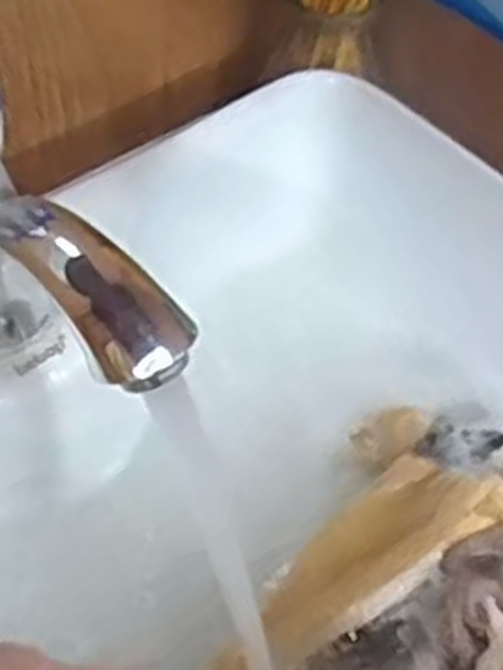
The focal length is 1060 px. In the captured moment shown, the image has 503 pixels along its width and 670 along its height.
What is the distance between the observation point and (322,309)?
55.9cm

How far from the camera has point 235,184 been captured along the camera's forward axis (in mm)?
557

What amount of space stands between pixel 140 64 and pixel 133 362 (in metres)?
0.34

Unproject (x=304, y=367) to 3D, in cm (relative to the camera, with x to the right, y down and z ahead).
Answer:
(2.8, 1.6, 55.2)

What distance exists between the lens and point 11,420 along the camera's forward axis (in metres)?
0.45

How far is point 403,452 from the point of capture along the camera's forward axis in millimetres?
524

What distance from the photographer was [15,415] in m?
0.45

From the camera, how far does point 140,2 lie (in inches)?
23.37

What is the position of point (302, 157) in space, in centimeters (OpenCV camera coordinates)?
(2.8, -9.6, 56.1)

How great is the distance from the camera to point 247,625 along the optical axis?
0.41 meters

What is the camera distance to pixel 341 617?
1.540 ft

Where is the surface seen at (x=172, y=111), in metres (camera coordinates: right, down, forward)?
(-0.051, -0.144, 0.671)

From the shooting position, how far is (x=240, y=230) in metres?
0.56
